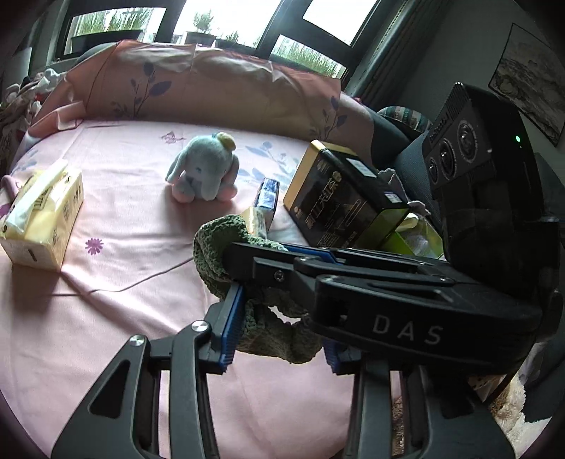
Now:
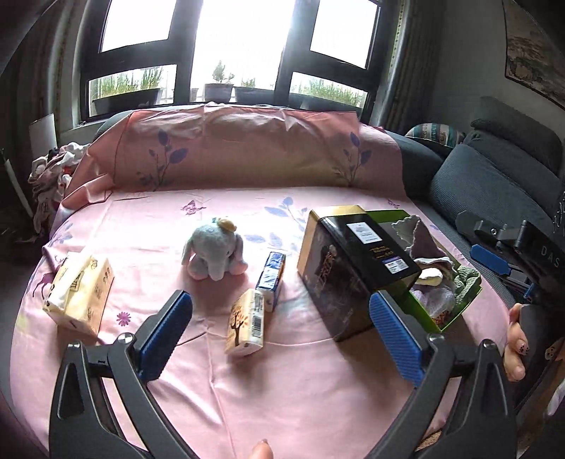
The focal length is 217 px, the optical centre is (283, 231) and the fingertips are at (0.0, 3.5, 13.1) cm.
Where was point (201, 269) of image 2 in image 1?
[188, 190]
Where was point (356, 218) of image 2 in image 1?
[351, 157]
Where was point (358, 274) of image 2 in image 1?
[364, 197]
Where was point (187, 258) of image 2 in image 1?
[177, 176]
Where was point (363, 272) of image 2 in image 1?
[369, 195]
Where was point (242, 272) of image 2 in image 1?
[229, 199]
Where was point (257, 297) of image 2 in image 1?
[258, 215]
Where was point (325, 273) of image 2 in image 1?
[323, 200]
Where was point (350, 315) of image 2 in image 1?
[352, 239]
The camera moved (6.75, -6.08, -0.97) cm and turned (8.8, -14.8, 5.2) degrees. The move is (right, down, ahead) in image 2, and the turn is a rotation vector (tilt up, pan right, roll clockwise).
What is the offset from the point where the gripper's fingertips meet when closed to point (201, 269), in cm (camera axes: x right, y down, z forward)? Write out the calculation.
Same point in image 1: (188, 190)
Lens distortion: small
Corrected for the turn = (188, 190) rotated by (-8.8, 14.8, -5.2) degrees = (249, 231)
Shift in x = 249 - 201 = 48 px
Pixels from centre = 249 - 283 = -34 px
Depth = (focal length * move right - pixels from centre * move ahead) / shift = (217 * 6.75 - (-34) * (-0.97)) / 48 = (1464.75 - 32.98) / 48 = 1431.77 / 48 = 29.8 cm
Right of the camera ~ -12.0 cm
Down from the camera ~ 5.6 cm
From the fingertips = (right, down, depth) - fingertips = (-12.0, 5.6, 29.8) - (0.0, 3.5, 13.1) = (-12.0, 2.1, 16.7) cm
Between the fingers? no
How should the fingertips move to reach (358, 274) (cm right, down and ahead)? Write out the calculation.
Same point in image 1: (364, 197)
Lens distortion: small
Corrected for the turn = (364, 197) rotated by (-8.8, 14.8, -5.2) degrees = (432, 217)
Shift in x = 432 - 358 = 74 px
Pixels from centre = 432 - 283 = 149 px
Depth = (focal length * move right - pixels from centre * move ahead) / shift = (217 * 6.75 - 149 * (-0.97)) / 74 = (1464.75 - (-144.53)) / 74 = 1609.28 / 74 = 21.7 cm
Right of the camera ~ 8.0 cm
Down from the camera ~ 4.6 cm
From the fingertips = (right, down, depth) - fingertips = (8.0, 4.6, 21.7) - (0.0, 3.5, 13.1) = (8.0, 1.1, 8.6) cm
Between the fingers? no
